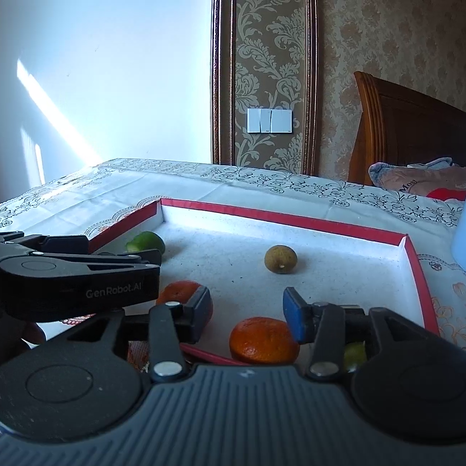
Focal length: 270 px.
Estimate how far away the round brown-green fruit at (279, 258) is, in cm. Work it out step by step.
Actual size ≈ 3.1 cm
Edges: (266, 253), (295, 265)
Apparent size = √((295 - 266)² + (265 - 253)²) = 31 px
Depth = focal length × actual size / apparent size = 270 × 3.1 / 31 = 27.0 cm
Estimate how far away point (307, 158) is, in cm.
104.3
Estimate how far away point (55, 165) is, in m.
0.81
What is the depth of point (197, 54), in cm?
77.6
